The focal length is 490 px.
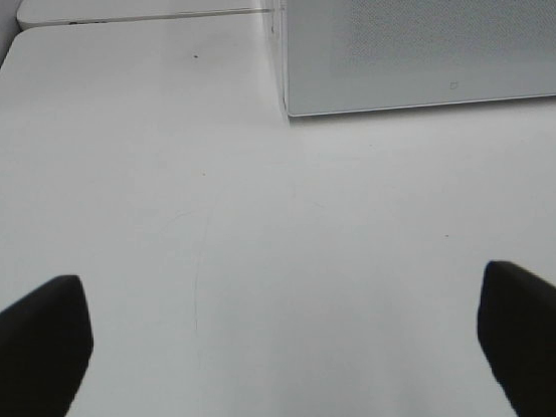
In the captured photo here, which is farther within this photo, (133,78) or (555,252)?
(133,78)

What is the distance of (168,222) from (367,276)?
185mm

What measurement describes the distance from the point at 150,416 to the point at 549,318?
31.1cm

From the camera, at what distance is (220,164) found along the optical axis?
503mm

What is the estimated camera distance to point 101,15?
2.310 feet

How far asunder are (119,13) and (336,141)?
401 millimetres

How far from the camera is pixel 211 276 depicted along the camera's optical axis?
0.417 m

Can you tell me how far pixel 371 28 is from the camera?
45.5 centimetres

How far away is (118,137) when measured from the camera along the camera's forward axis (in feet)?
1.763

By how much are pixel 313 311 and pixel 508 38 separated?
326 millimetres

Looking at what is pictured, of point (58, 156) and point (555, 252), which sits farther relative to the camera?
point (58, 156)

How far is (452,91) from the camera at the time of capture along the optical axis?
521 millimetres

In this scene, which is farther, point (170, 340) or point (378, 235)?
point (378, 235)

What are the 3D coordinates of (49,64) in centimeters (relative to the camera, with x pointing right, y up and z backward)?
(-28.8, 18.2, -63.1)

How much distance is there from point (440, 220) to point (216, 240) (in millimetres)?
201

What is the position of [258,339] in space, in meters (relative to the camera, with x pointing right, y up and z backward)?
(-0.014, -0.099, -0.379)

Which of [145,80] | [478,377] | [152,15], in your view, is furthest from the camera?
[152,15]

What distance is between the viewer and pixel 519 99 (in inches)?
21.53

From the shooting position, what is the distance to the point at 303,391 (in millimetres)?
352

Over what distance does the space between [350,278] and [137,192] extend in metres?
0.222

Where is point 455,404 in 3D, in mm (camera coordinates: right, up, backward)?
(122, -134, -344)

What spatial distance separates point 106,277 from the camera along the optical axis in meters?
0.420

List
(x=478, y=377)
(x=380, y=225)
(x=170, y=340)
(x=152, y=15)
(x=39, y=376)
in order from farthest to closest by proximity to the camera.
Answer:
(x=152, y=15), (x=380, y=225), (x=170, y=340), (x=478, y=377), (x=39, y=376)
